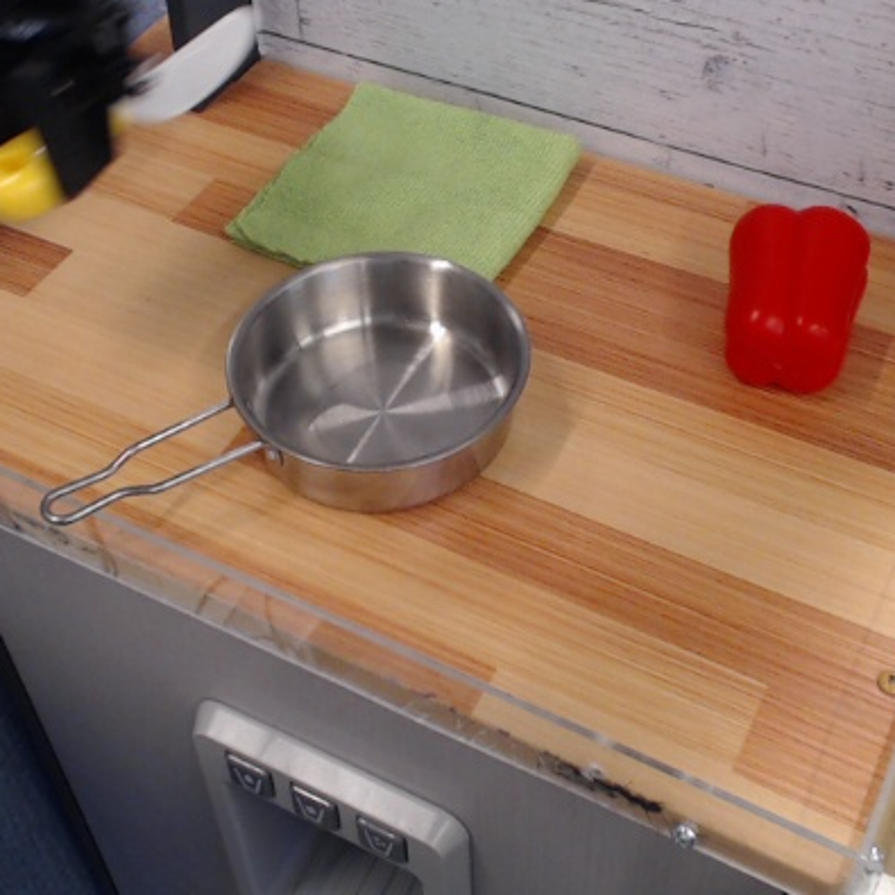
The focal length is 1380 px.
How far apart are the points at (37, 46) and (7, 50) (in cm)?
0.9
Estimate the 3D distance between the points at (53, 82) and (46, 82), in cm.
0.2
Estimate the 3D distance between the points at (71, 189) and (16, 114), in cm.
4.4
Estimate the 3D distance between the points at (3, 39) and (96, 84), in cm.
3.7
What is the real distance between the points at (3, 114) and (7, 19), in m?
0.062
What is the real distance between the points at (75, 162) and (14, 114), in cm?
4.8
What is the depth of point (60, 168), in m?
0.431
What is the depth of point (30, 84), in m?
0.408
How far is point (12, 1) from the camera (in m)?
0.402
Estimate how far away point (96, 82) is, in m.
0.410
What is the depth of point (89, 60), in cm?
40.9
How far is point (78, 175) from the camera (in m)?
0.432
